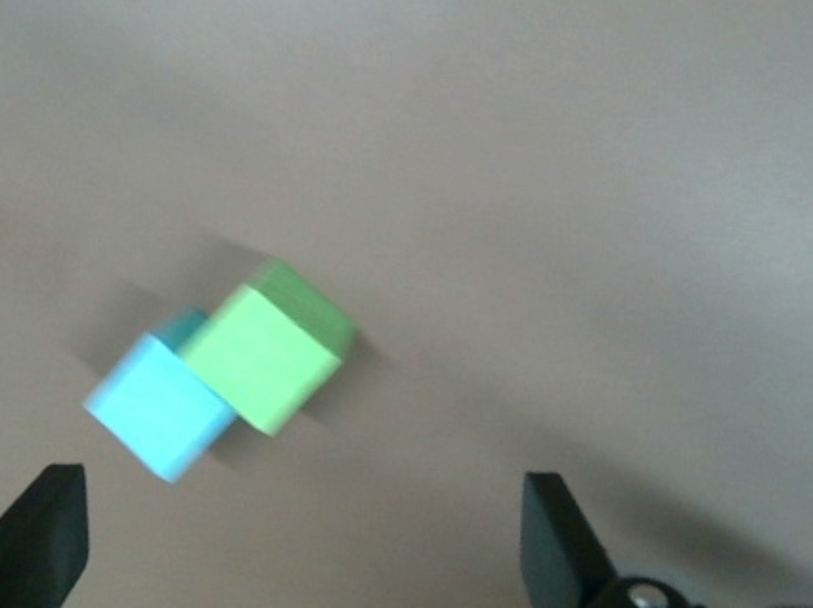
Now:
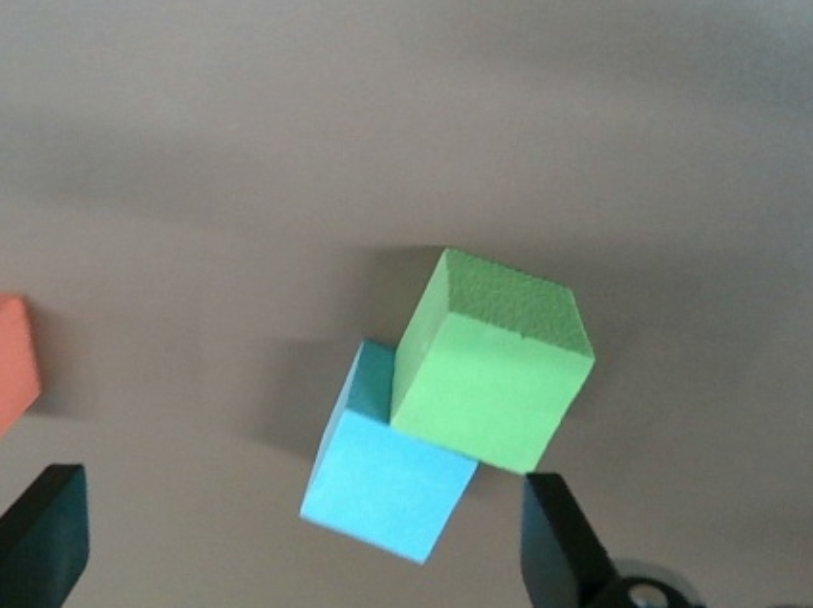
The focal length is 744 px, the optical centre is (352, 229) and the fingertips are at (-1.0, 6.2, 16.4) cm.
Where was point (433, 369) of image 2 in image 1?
[229, 327]
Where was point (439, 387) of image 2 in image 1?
[227, 341]
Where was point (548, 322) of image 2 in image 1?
[319, 325]
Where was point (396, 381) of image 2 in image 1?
[200, 334]
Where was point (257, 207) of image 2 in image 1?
[153, 177]
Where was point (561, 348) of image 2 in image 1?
[320, 345]
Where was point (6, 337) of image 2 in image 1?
out of view
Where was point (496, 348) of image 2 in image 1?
[277, 327]
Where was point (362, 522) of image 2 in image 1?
[130, 430]
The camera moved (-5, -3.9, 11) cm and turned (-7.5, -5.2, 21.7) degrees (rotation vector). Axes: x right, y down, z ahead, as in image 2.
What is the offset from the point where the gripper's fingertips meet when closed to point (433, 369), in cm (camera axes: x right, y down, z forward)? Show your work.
In image 1: (229, 327)
Lens distortion: small
Corrected for the turn = (229, 327) rotated by (7.5, 5.2, -21.7) degrees = (323, 256)
Shift in y = 256 − 369 = -113 px
Pixels from centre = 256 − 229 = 27 px
Depth = (focal length × move down − pixels from centre × move ahead) / shift = (744 × (-3.9) − 27 × 11) / (-113) = (-2901.6 − 297) / (-113) = -3198.6 / (-113) = 28.3 cm
Right of the camera = (x − centre x) × depth / focal length = (433 − 352) × 28.3 / 744 = 3.1 cm
Down from the camera = (y − centre y) × depth / focal length = (369 − 229) × 28.3 / 744 = 5.3 cm
From the fingertips = (right, down, depth) − fingertips = (3.1, 5.3, 28.3) − (-1.0, 6.2, 16.4) = (4.1, -0.9, 11.9) cm
Between the fingers? no
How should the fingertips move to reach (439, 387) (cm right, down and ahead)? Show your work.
In image 1: (227, 341)
Lens distortion: small
Corrected for the turn = (227, 341) rotated by (7.5, 5.2, -21.7) degrees = (326, 269)
Shift in y = 269 − 387 = -118 px
Pixels from centre = 269 − 229 = 40 px
Depth = (focal length × move down − pixels from centre × move ahead) / shift = (744 × (-3.9) − 40 × 11) / (-118) = (-2901.6 − 440) / (-118) = -3341.6 / (-118) = 28.3 cm
Right of the camera = (x − centre x) × depth / focal length = (439 − 352) × 28.3 / 744 = 3.3 cm
Down from the camera = (y − centre y) × depth / focal length = (387 − 229) × 28.3 / 744 = 6.0 cm
From the fingertips = (right, down, depth) − fingertips = (3.3, 6.0, 28.3) − (-1.0, 6.2, 16.4) = (4.3, -0.2, 11.9) cm
Between the fingers? no
